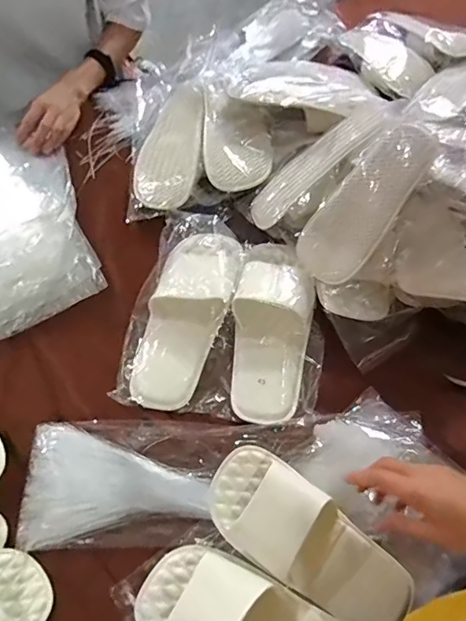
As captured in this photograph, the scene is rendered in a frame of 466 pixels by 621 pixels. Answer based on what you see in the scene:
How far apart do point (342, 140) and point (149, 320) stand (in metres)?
0.37

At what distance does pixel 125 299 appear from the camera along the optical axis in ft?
2.24

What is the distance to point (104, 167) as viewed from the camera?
32.05 inches

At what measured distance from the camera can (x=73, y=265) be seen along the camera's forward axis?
0.68 meters

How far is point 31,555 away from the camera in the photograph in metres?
0.52

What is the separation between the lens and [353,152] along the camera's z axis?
63.7 cm

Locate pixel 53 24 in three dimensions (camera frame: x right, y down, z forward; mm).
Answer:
(-328, -525, 901)

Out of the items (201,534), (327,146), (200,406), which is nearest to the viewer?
(201,534)

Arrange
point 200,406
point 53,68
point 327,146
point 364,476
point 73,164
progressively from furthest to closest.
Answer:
1. point 53,68
2. point 73,164
3. point 327,146
4. point 200,406
5. point 364,476

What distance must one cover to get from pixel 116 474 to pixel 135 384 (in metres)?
0.12

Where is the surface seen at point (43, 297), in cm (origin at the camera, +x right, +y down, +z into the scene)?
(-25.9, -1.7, 65.7)

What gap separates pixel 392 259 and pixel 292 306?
5.87 inches

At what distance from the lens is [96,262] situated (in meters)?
0.70

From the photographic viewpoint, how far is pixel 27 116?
802mm

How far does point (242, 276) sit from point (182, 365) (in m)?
0.15

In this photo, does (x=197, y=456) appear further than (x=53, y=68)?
No

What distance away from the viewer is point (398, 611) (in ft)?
1.48

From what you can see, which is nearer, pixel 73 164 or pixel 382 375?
pixel 382 375

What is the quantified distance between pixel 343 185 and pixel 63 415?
47.2cm

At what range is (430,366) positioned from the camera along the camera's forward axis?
1.981ft

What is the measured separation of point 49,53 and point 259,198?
0.56m

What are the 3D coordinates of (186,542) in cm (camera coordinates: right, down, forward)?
(-5.2, 26.1, 50.7)

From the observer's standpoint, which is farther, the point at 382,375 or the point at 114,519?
the point at 382,375
